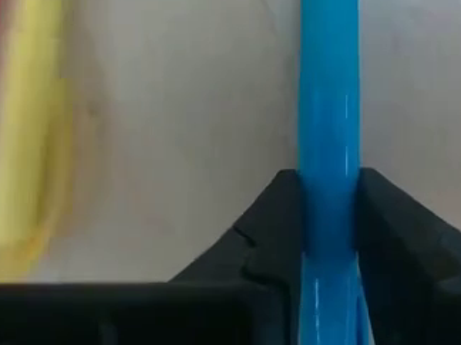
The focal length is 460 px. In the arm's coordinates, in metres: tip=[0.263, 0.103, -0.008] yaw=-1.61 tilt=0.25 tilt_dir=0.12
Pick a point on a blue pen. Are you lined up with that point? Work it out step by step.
Blue pen: at (327, 66)
Spot straight below the gripper: (322, 188)
Gap right in the picture ≈ 0.000 m
Gap up in the picture ≈ 0.028 m
Picture right, in the arm's axes = (cos(yaw), sin(yaw)) = (cos(-1.61), sin(-1.61)) = (-0.039, -0.999)
Picture up, in the arm's axes = (-sin(yaw), cos(yaw)) = (0.999, -0.039)
Move = gap right · picture right + gap up · picture up = 0.000 · (-0.039, -0.999) + 0.028 · (0.999, -0.039) = (0.028, -0.001) m
Target = tip + move = (0.263, 0.103) + (0.028, -0.001) = (0.291, 0.102) m
Length of the move = √(0.028² + (-0.001)²) = 0.028 m
Lined up (within 0.02 m)? 0.028 ≥ 0.02, so no
